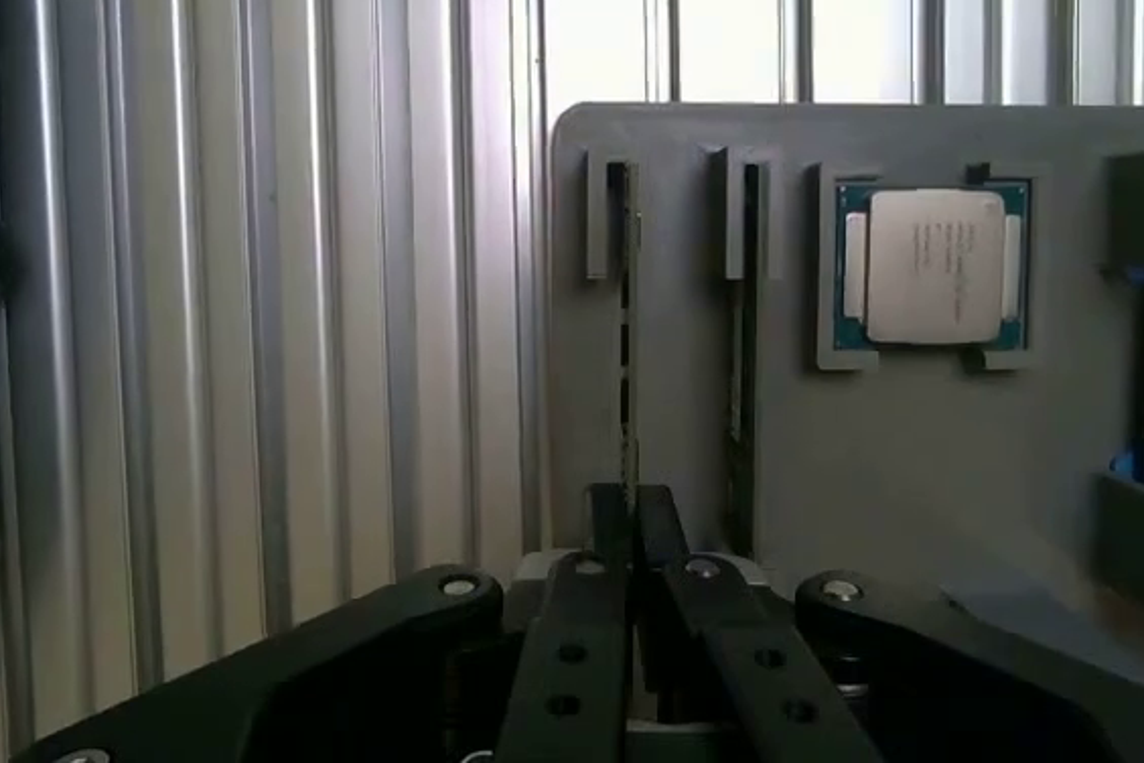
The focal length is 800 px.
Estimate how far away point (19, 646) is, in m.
0.243
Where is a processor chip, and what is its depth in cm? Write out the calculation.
Location: (936, 240)
Opposite edges: (940, 189), (940, 343)
Size in pixels = 343 - 189 = 154 px
Actual size ≈ 4.2 cm
Distance = focal length × actual size / size in pixels = 800 × 4.2 / 154 = 21.8 cm
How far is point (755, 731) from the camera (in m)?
0.071
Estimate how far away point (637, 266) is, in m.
0.215
